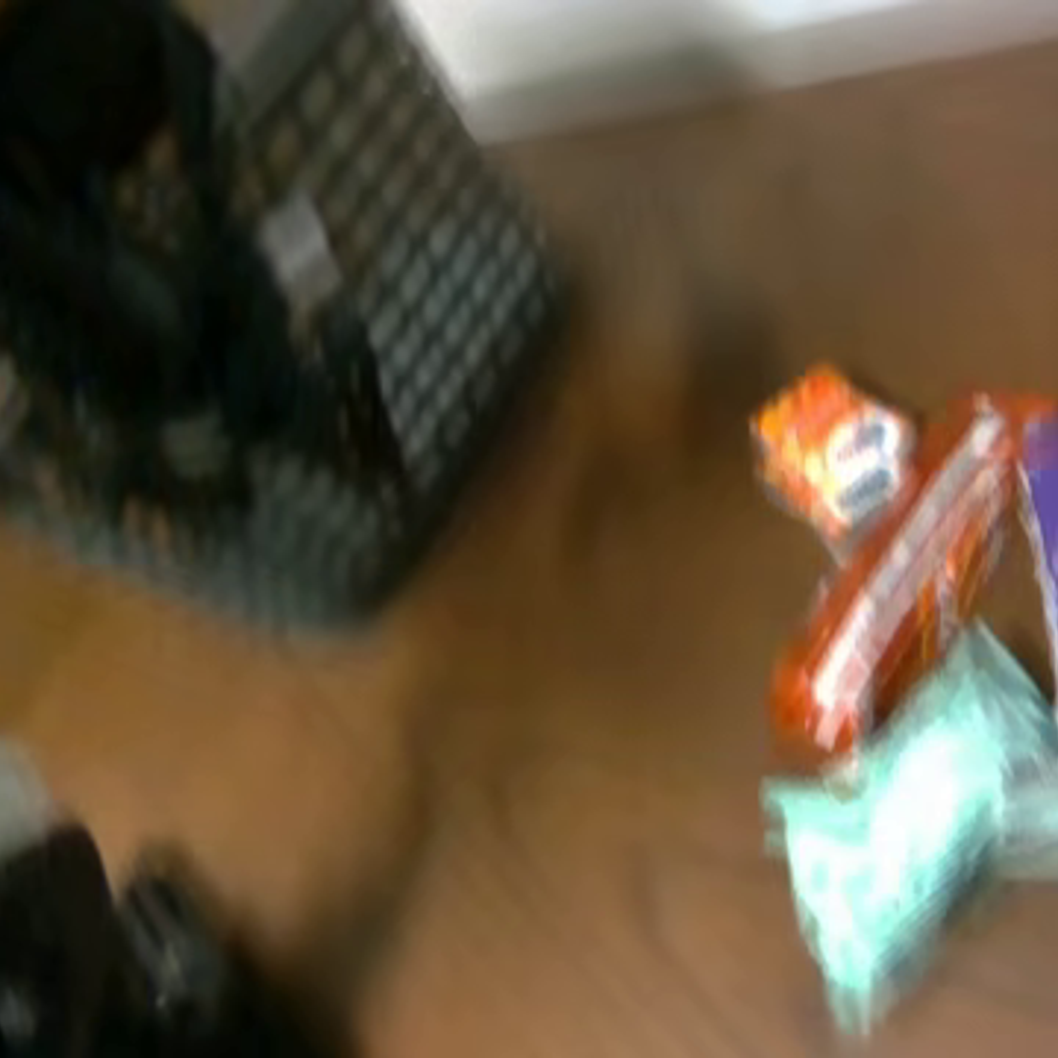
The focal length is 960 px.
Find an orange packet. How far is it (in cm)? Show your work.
Location: (894, 606)
Edges: (795, 757), (1033, 397)
Span in the image = sqrt((1033 - 795)^2 + (757 - 397)^2) = 432 px
Physical span: about 19.0 cm
Depth = focal length * physical span / span in the image = 960 * 19.0 / 432 = 42.2 cm
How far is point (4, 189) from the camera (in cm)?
29.2
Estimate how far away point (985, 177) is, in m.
0.52
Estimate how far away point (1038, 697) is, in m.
0.34
